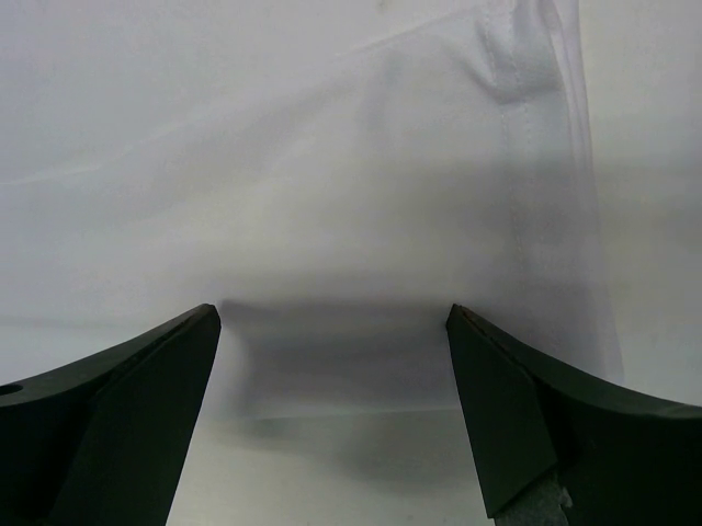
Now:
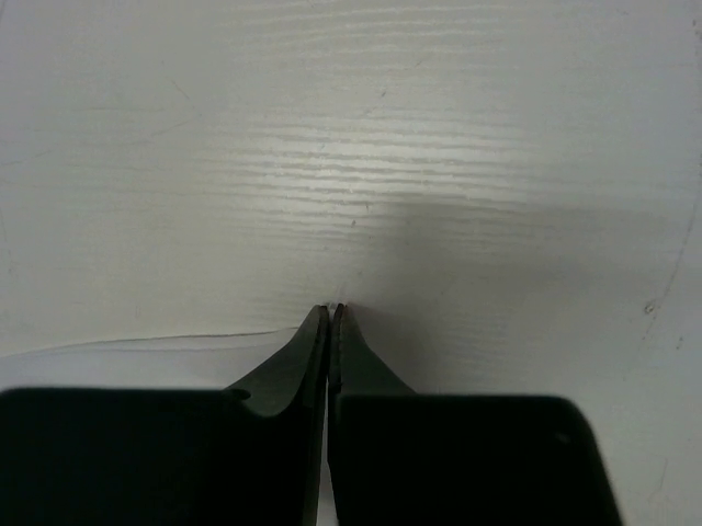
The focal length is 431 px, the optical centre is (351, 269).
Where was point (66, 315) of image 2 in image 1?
out of view
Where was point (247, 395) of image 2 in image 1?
on the gripper
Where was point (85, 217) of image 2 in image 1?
out of view
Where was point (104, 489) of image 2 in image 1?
on the gripper
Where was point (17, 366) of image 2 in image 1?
out of view
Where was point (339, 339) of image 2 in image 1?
on the gripper
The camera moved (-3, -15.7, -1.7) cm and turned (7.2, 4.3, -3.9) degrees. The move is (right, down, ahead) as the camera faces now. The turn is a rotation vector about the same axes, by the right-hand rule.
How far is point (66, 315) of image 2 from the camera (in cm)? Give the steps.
In image 1: out of view, so can't triangulate
Estimated depth ≈ 16.5 cm
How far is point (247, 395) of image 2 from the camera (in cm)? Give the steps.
In image 1: it moves with the camera, so can't triangulate
Estimated depth ≈ 7.3 cm
